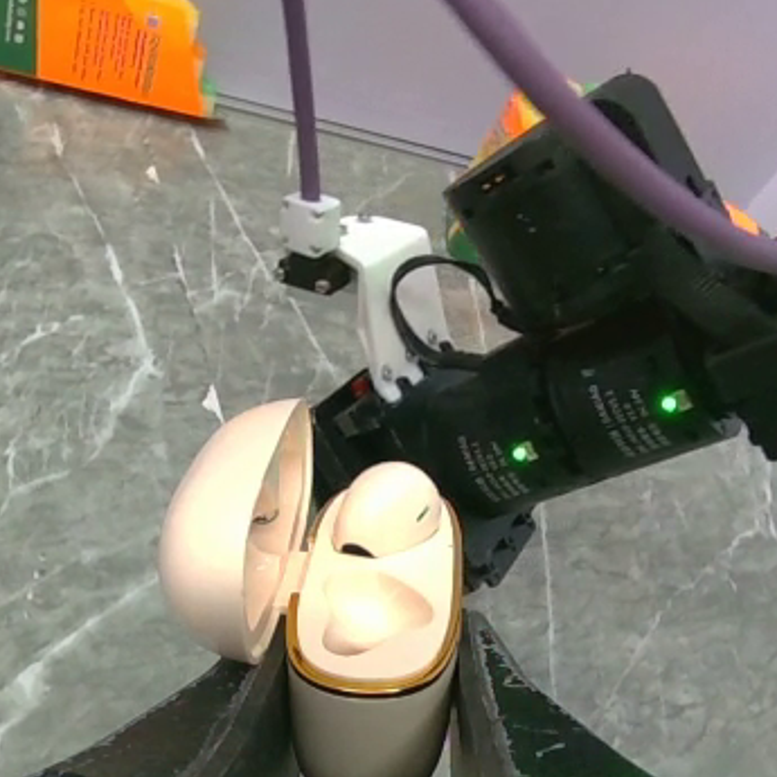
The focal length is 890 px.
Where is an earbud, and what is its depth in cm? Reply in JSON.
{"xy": [390, 510], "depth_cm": 12.9}
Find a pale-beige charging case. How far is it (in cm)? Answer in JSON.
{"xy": [239, 559], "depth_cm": 10.5}
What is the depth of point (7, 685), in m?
0.347
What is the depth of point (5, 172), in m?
0.512
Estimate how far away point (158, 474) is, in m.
0.440
